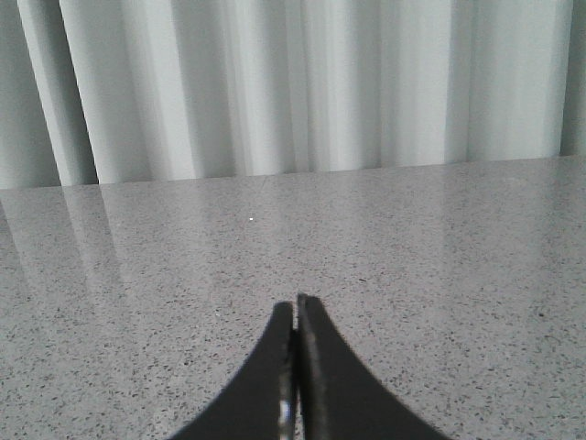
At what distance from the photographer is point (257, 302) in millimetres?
346

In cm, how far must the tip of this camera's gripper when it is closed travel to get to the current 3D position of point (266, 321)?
21.1

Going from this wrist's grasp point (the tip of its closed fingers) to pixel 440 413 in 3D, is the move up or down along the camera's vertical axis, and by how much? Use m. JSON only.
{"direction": "down", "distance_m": 0.072}

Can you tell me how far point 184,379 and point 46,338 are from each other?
123mm

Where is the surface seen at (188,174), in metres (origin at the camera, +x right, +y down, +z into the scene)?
(-0.161, -0.055, 0.715)

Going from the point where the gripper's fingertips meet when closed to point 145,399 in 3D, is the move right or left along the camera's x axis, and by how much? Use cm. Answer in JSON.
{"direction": "left", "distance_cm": 8.5}

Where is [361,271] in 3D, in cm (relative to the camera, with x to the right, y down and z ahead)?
(6.0, 5.3, 38.1)

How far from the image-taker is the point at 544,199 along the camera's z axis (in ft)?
1.69

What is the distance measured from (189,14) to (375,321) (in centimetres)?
52.9

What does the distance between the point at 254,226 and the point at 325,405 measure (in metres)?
0.44

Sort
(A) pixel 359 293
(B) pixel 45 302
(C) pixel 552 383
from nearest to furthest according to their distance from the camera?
(C) pixel 552 383
(A) pixel 359 293
(B) pixel 45 302

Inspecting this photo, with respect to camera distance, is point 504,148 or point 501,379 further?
point 504,148

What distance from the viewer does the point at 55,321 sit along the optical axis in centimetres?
34.6

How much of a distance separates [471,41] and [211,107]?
0.39 meters

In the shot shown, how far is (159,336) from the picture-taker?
313mm

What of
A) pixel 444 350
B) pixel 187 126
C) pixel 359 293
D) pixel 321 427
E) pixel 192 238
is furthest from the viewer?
pixel 187 126

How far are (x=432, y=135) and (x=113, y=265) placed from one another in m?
0.48

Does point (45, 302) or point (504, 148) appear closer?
point (45, 302)

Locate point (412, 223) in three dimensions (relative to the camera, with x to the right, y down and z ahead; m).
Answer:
(0.129, 0.015, 0.476)

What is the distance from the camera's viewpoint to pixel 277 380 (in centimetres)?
7.7

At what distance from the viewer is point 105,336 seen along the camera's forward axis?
0.32 metres

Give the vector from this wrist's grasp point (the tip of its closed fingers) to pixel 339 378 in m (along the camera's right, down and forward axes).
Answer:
(0.005, -0.003, -0.039)

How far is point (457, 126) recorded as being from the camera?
67.7 cm

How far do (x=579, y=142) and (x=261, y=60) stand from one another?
0.49 metres

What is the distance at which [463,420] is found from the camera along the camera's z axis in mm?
226

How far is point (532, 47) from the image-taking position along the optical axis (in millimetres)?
632

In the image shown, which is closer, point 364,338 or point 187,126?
point 364,338
